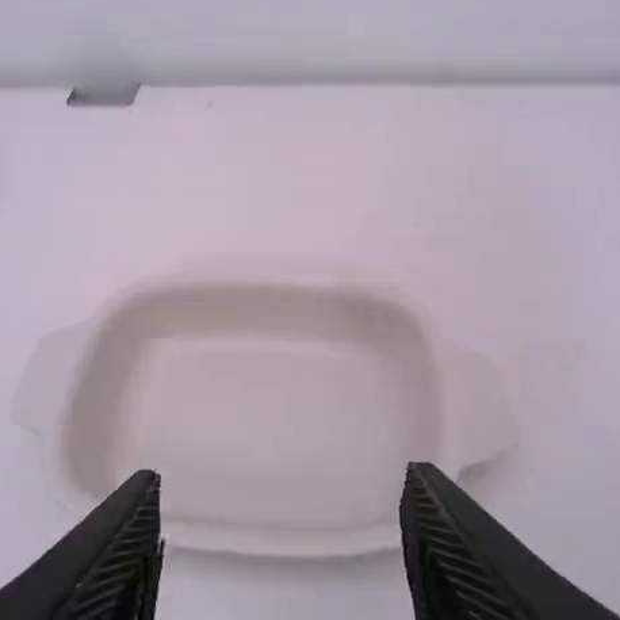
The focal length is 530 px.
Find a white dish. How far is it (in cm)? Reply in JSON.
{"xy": [253, 302], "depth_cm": 31.1}
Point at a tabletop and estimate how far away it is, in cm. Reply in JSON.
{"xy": [551, 173], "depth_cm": 40.1}
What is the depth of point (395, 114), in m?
0.46
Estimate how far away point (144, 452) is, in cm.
28.5
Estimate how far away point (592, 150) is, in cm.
41.5
